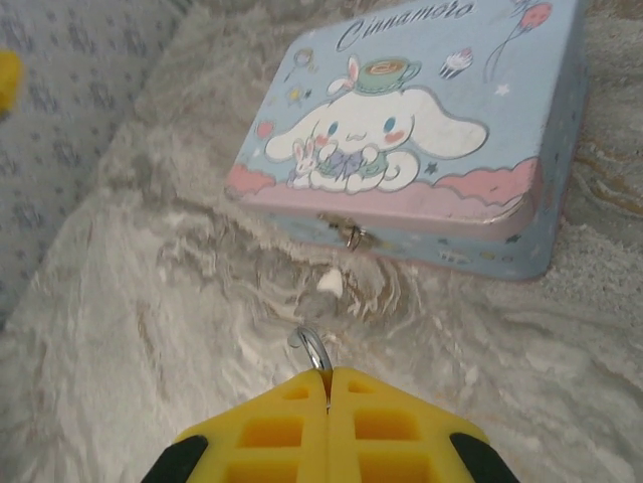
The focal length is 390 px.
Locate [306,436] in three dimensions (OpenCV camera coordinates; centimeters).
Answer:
(-0.3, 3.2, 6.4)

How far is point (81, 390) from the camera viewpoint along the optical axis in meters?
0.378

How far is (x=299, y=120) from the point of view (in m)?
0.227

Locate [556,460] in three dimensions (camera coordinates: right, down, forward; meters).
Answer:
(0.095, 0.089, 0.159)

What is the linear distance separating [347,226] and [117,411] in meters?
0.278

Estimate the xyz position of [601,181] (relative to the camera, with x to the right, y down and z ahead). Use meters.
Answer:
(0.138, -0.030, 0.193)

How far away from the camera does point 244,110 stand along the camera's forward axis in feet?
1.391

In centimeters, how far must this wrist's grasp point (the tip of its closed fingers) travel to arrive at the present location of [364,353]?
13.9

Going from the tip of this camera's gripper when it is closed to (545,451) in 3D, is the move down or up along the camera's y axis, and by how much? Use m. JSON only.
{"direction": "down", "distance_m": 0.052}

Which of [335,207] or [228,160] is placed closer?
[335,207]

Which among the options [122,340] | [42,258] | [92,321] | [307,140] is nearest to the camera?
[307,140]

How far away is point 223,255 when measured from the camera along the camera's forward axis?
13.37 inches

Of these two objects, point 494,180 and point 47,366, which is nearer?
point 494,180

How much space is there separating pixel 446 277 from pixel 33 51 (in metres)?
0.700

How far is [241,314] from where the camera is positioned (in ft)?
0.973

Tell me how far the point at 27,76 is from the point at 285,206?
2.029ft

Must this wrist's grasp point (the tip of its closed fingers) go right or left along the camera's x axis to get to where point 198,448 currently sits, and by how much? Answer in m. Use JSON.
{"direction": "left", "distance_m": 0.021}

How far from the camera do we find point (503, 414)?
176 millimetres

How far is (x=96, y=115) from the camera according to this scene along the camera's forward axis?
0.665m

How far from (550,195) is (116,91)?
0.733 meters

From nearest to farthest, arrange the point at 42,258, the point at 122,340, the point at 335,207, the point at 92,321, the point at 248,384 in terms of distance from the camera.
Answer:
the point at 335,207, the point at 248,384, the point at 122,340, the point at 92,321, the point at 42,258

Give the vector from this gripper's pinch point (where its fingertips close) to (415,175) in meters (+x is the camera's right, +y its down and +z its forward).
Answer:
(0.038, -0.063, 0.071)

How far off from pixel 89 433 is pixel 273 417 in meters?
0.363

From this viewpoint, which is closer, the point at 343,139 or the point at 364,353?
the point at 343,139

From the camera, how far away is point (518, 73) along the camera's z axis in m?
0.155

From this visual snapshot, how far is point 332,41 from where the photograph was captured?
0.242 m

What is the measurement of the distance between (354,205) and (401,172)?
0.025 meters
